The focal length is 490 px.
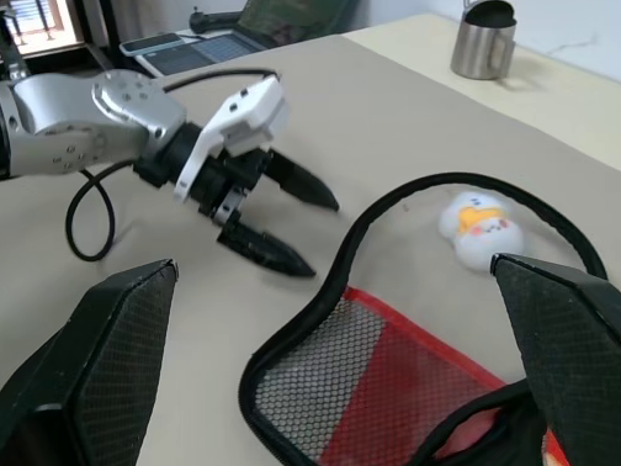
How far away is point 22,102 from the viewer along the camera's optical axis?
30.3cm

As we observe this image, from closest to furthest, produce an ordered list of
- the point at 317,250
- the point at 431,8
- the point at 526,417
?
the point at 526,417
the point at 317,250
the point at 431,8

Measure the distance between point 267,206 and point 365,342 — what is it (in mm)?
156

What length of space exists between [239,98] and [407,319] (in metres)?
0.191

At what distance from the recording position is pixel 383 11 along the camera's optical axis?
0.918 meters

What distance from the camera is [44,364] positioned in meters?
0.062

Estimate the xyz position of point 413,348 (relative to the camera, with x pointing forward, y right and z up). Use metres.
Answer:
(0.319, 0.066, -0.075)

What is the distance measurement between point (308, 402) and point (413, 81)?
0.482 metres

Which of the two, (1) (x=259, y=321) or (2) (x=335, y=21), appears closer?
(1) (x=259, y=321)

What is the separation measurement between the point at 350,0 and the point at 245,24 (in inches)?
10.74

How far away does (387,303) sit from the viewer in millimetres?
345

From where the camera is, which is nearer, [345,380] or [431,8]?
[345,380]

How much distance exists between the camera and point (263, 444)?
27.4cm

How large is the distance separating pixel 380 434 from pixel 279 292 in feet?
0.399

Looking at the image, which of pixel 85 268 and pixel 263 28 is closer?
pixel 85 268

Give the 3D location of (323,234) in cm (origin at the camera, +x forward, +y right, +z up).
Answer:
(40.0, 1.0, -0.1)

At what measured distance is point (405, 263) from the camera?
1.250 ft

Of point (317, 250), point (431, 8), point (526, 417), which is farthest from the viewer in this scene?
point (431, 8)

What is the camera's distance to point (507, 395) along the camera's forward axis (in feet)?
0.916

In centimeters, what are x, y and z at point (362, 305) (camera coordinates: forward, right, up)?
(34.3, 3.6, -5.0)

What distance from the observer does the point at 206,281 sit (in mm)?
362

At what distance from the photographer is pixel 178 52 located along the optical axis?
110.0 centimetres

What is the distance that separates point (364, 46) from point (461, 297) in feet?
1.631
